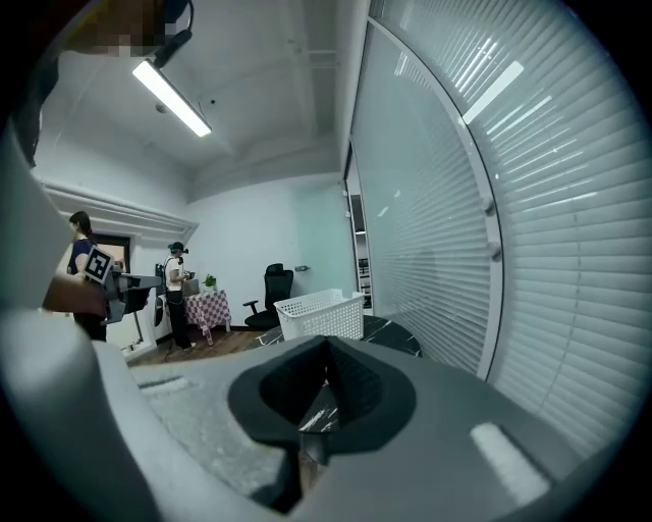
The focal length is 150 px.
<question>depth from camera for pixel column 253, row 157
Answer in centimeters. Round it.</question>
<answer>245 cm</answer>
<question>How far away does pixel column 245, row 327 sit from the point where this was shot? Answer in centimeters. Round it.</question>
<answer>248 cm</answer>
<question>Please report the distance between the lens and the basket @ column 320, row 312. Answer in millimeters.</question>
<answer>552 mm</answer>
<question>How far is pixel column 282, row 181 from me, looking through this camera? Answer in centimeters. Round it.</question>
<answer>239 cm</answer>
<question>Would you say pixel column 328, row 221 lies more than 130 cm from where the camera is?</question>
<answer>yes</answer>
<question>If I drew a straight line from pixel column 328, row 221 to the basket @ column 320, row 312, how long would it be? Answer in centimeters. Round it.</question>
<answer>195 cm</answer>
